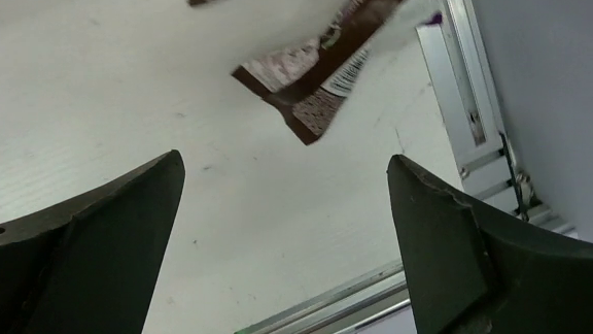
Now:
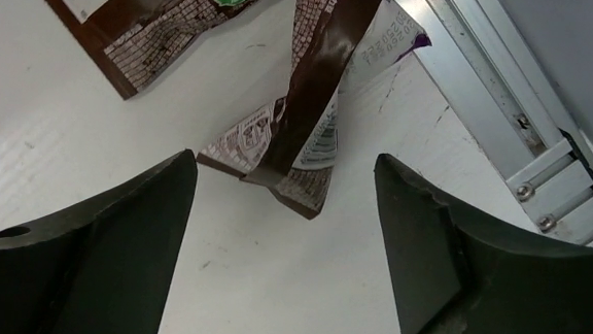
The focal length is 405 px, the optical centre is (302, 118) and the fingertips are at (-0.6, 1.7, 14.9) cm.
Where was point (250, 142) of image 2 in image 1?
[295, 61]
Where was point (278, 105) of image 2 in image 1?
[325, 38]
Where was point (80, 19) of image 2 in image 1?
out of view
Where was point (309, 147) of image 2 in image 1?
[342, 74]
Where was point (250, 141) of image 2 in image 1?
[295, 60]
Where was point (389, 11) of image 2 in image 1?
out of view
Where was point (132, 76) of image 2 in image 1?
out of view
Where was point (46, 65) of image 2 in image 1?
out of view
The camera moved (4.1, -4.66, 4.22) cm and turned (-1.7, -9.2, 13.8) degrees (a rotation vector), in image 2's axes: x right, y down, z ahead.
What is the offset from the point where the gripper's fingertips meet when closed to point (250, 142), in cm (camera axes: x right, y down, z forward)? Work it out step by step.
In image 1: (295, 61)
Lens distortion: small
Corrected for the turn = (295, 61) rotated by (1.7, 9.2, -13.8) degrees = (345, 44)
Shift in y = 44 - 142 = -98 px
Pixels from centre = 44 - 118 = -74 px
Depth = (focal length * move down - pixels from centre * move ahead) / shift = (405 * (-4.66) - (-74) * 4.22) / (-98) = (-1887.3 - (-312.28)) / (-98) = -1575.02 / (-98) = 16.1 cm
Right of the camera = (x - centre x) * depth / focal length = (250 - 302) * 16.1 / 405 = -2.1 cm
Down from the camera = (y - centre y) * depth / focal length = (142 - 118) * 16.1 / 405 = 1.0 cm
From the fingertips = (right, down, depth) - fingertips = (-2.1, 1.0, 16.1) - (-0.6, 1.7, 14.9) = (-1.5, -0.7, 1.2) cm
Would closing now pinch that exact spot? maybe
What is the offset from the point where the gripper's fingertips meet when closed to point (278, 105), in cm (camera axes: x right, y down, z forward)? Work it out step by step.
In image 1: (325, 38)
Lens distortion: small
Corrected for the turn = (325, 38) rotated by (1.7, 9.2, -13.8) degrees = (369, 13)
Shift in y = 13 - 105 = -92 px
Pixels from centre = 13 - 118 = -105 px
Depth = (focal length * move down - pixels from centre * move ahead) / shift = (405 * (-4.66) - (-105) * 4.22) / (-92) = (-1887.3 - (-443.1)) / (-92) = -1444.2 / (-92) = 15.7 cm
Right of the camera = (x - centre x) * depth / focal length = (278 - 302) * 15.7 / 405 = -0.9 cm
Down from the camera = (y - centre y) * depth / focal length = (105 - 118) * 15.7 / 405 = -0.5 cm
From the fingertips = (right, down, depth) - fingertips = (-0.9, -0.5, 15.7) - (-0.6, 1.7, 14.9) = (-0.3, -2.2, 0.8) cm
Would closing now pinch that exact spot? no
